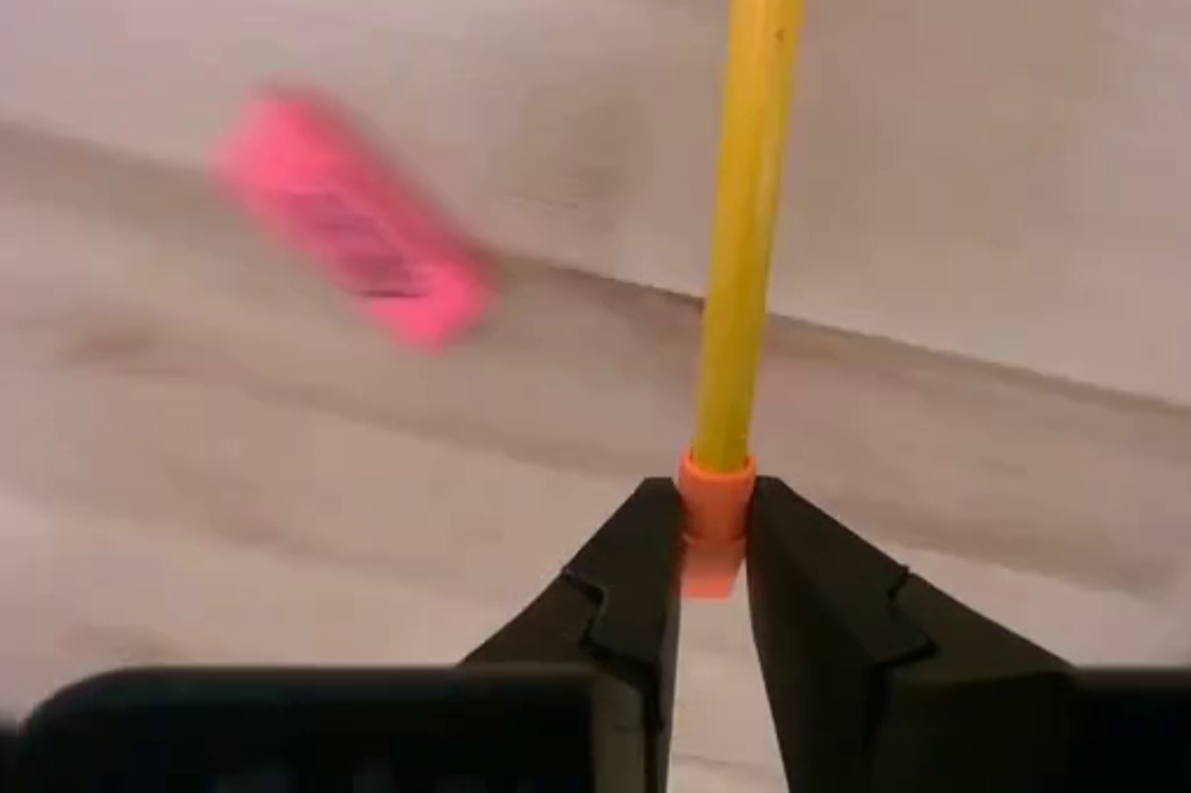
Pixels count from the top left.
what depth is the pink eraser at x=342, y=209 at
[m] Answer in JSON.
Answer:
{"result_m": 0.13}
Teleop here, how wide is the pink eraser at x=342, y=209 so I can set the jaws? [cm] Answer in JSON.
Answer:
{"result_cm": 2}
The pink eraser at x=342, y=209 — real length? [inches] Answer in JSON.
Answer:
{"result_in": 2}
